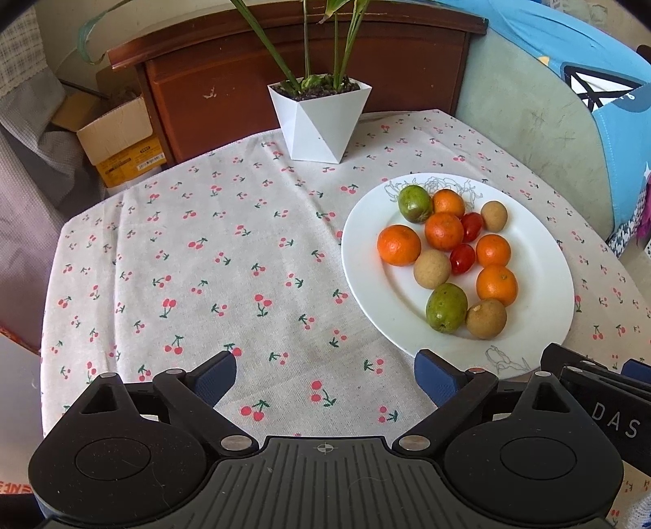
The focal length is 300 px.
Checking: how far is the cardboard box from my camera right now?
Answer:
346 millimetres
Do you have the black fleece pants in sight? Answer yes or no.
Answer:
no
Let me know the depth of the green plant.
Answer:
262 millimetres
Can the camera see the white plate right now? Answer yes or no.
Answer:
yes
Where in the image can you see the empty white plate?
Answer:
can't see any empty white plate
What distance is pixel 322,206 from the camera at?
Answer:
268 millimetres
